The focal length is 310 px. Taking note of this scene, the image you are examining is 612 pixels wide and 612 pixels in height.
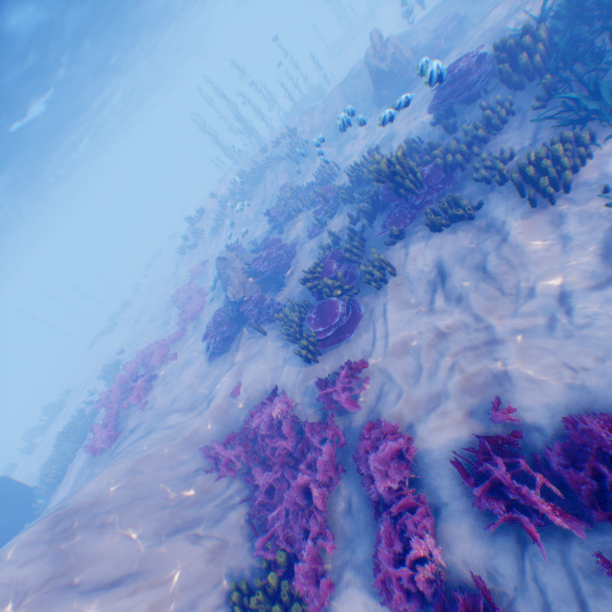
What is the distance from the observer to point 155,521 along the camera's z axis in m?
6.30

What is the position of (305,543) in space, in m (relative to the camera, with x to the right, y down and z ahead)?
(-0.01, 4.03, 5.19)

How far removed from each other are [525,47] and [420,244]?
16.0 ft

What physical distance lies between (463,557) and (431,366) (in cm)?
300

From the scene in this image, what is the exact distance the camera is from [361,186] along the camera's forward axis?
11297 millimetres

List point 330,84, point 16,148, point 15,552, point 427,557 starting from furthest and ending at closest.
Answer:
point 330,84
point 16,148
point 15,552
point 427,557

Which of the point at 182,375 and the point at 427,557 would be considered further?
the point at 182,375

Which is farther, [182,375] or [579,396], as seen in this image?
[182,375]

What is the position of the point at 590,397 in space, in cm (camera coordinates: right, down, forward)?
(399, 128, 429)

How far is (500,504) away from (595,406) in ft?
6.31

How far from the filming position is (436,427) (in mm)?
5422

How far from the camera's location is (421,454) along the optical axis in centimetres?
535

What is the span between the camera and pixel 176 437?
9.21m

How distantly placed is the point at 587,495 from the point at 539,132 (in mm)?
7262

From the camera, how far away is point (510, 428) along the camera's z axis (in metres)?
4.67

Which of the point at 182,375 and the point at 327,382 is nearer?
the point at 327,382

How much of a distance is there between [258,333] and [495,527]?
8.71 m

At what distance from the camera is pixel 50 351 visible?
73.5 metres

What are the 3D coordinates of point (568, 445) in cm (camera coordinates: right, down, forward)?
(339, 180, 396)

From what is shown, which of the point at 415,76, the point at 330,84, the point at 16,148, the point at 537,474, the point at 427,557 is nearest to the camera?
the point at 537,474

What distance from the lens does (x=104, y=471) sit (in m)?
7.75

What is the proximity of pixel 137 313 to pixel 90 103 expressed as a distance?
17.7 metres

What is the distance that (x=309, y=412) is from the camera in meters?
7.71
